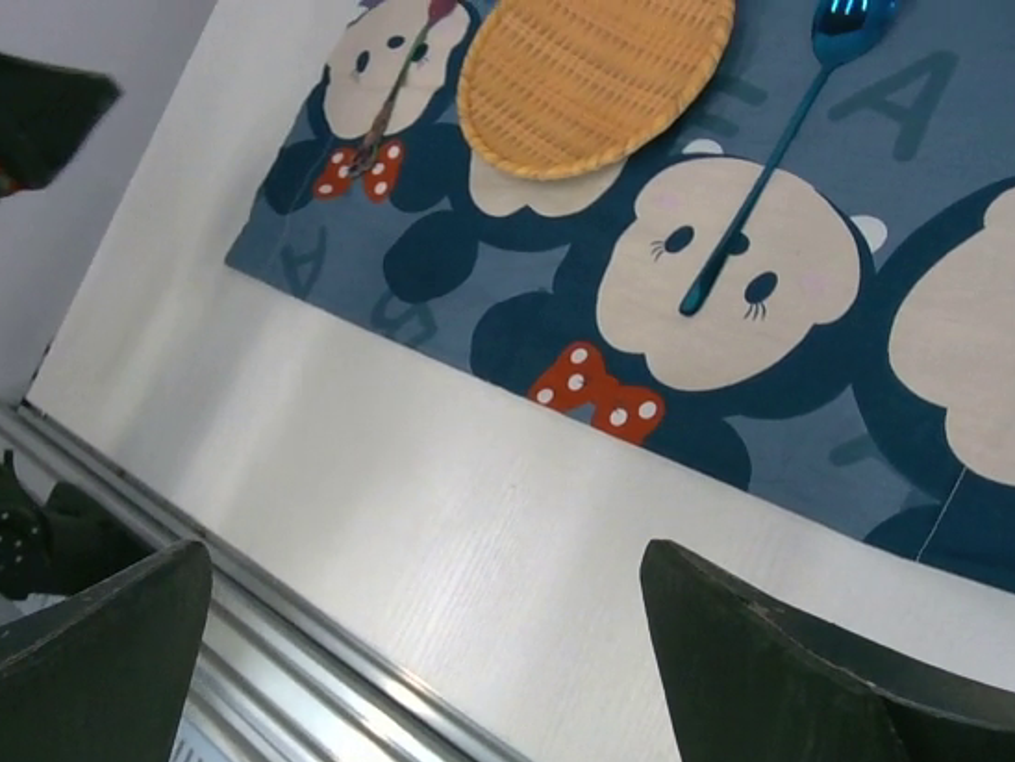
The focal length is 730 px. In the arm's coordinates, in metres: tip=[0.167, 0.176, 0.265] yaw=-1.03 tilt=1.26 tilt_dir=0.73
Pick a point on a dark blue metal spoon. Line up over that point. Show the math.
Dark blue metal spoon: pixel (847, 26)
Spot straight below the gripper: (686, 641)
Gap right in the image: about 0.121 m
Gap up in the image: about 0.303 m
Image right, in the arm's axes = (cos(yaw), sin(yaw)) = (cos(-1.03), sin(-1.03)) = (0.515, -0.857)
Image up, in the arm's axes = (-sin(yaw), cos(yaw)) = (0.857, 0.515)
Move = gap right * image right + gap up * image up = 0.121 * (0.515, -0.857) + 0.303 * (0.857, 0.515) = (0.322, 0.052) m
Goal = tip + move = (0.167, 0.176) + (0.322, 0.052) = (0.489, 0.228) m
Distance to move = sqrt(0.322^2 + 0.052^2) = 0.326 m
Already lined up (within 0.02 m)? 0.326 >= 0.02, so no
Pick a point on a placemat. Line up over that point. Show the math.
Placemat: pixel (847, 381)
Spot straight below the gripper: (686, 641)
Gap right in the image: about 0.089 m
Gap up in the image: about 0.118 m
Image right, in the arm's axes = (cos(yaw), sin(yaw)) = (cos(-1.03), sin(-1.03)) = (0.515, -0.857)
Image up, in the arm's axes = (-sin(yaw), cos(yaw)) = (0.857, 0.515)
Move = gap right * image right + gap up * image up = 0.089 * (0.515, -0.857) + 0.118 * (0.857, 0.515) = (0.147, -0.016) m
Goal = tip + move = (0.167, 0.176) + (0.147, -0.016) = (0.314, 0.160) m
Distance to move = sqrt(0.147^2 + (-0.016)^2) = 0.148 m
Already lined up (within 0.02 m)? 0.148 >= 0.02, so no
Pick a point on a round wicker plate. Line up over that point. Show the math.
Round wicker plate: pixel (573, 82)
Spot straight below the gripper: (686, 641)
Gap right in the image: about -0.030 m
Gap up in the image: about 0.350 m
Image right, in the arm's axes = (cos(yaw), sin(yaw)) = (cos(-1.03), sin(-1.03)) = (0.515, -0.857)
Image up, in the arm's axes = (-sin(yaw), cos(yaw)) = (0.857, 0.515)
Move = gap right * image right + gap up * image up = -0.030 * (0.515, -0.857) + 0.350 * (0.857, 0.515) = (0.284, 0.206) m
Goal = tip + move = (0.167, 0.176) + (0.284, 0.206) = (0.451, 0.382) m
Distance to move = sqrt(0.284^2 + 0.206^2) = 0.351 m
Already lined up (within 0.02 m)? 0.351 >= 0.02, so no
